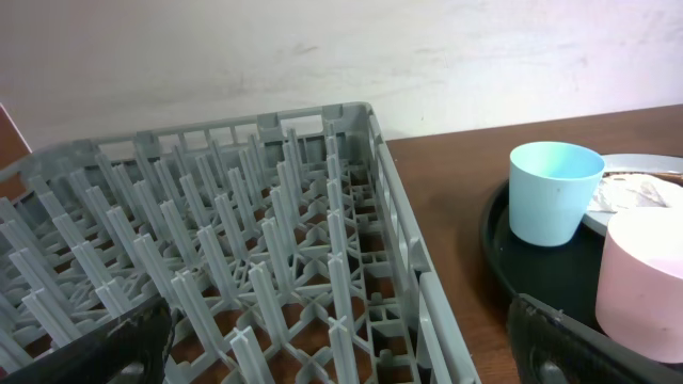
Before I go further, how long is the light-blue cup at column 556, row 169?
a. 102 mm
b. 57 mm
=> a. 102 mm
